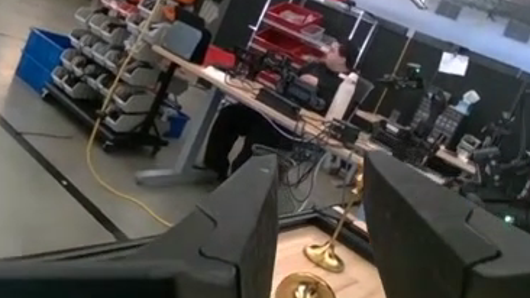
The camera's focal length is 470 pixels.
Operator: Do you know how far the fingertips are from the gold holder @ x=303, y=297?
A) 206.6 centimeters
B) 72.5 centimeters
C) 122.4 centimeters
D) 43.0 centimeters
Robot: D
